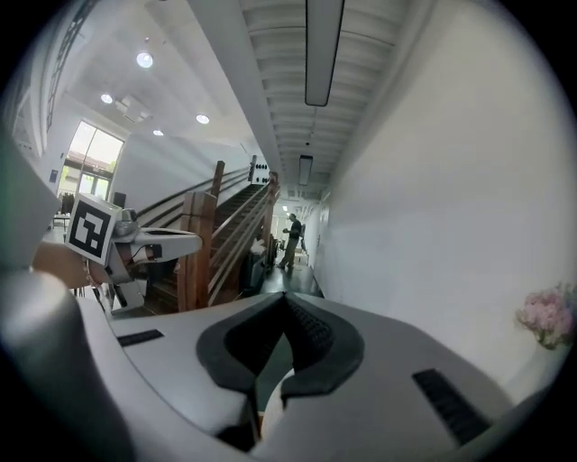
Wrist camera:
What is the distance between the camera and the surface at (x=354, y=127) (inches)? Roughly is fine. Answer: 59in.
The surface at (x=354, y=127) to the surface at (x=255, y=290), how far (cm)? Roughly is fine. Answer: 295cm.
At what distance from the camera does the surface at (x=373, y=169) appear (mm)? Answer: 1066mm.
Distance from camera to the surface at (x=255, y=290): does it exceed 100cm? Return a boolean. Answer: True
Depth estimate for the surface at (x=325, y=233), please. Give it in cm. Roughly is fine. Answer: 296cm.
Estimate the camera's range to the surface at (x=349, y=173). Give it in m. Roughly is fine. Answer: 1.75m.
